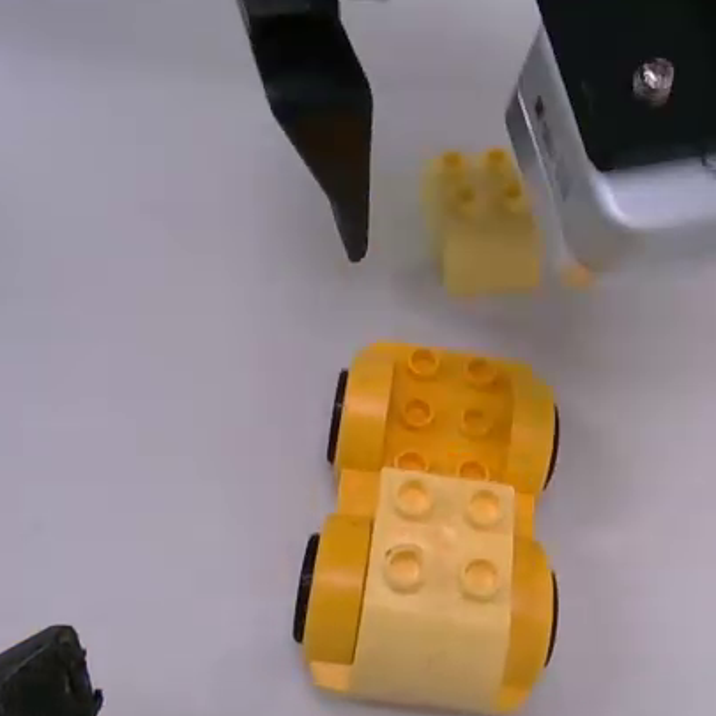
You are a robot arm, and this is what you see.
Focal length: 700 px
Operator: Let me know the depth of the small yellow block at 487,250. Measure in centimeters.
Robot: 22.8
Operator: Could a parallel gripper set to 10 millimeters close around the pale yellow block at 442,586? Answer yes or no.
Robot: No
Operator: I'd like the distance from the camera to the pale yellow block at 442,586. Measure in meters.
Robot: 0.150
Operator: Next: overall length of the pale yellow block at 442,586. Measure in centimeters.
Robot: 5.1
